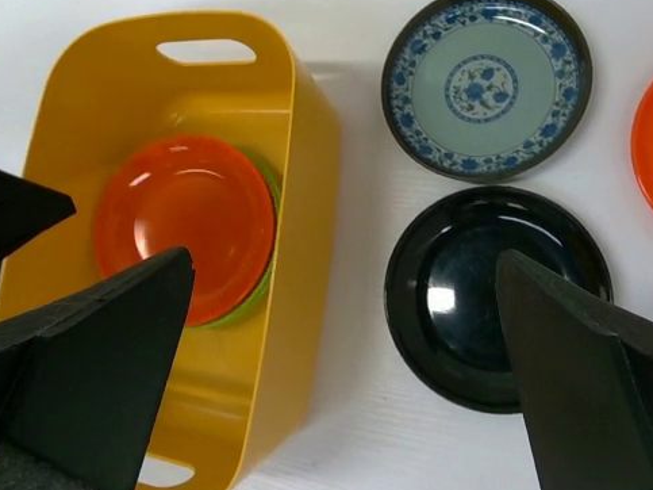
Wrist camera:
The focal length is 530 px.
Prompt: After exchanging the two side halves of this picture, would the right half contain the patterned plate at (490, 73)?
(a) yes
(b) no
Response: b

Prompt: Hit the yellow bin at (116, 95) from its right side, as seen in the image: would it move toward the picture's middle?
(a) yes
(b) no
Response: b

